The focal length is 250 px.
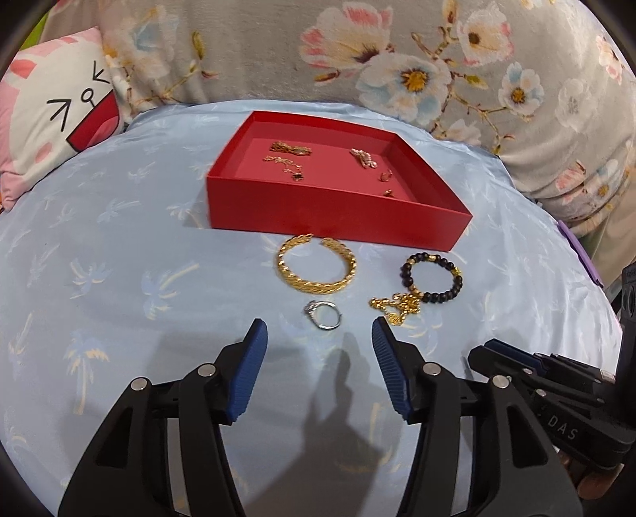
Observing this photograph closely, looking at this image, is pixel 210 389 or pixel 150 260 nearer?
pixel 210 389

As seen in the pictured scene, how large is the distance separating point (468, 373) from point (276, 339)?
0.455 ft

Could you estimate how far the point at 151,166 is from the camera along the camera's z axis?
0.829 feet

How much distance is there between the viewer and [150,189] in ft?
0.712

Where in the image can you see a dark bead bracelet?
[432, 277]

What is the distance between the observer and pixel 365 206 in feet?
0.619

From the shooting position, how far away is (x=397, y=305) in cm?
17.2

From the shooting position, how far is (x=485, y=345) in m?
0.148

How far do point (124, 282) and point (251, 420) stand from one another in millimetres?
130

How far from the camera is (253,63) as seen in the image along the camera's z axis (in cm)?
37.9

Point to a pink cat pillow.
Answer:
(51,119)

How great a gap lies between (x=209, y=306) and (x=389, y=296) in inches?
5.05

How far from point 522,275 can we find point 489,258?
0.215 ft

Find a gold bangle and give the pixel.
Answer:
(317, 263)

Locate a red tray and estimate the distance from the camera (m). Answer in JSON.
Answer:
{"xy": [338, 217], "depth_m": 0.195}

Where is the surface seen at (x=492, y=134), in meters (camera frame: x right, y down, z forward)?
(0.489, -0.346, 0.490)

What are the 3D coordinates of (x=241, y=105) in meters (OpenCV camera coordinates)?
(-0.160, -0.319, 0.421)

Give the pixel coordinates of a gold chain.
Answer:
(409, 304)

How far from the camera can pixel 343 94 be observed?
46.1 cm

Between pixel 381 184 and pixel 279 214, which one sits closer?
pixel 279 214

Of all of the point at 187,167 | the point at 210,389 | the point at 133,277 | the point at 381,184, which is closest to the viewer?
the point at 210,389

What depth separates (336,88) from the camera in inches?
17.58

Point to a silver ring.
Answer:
(322,315)
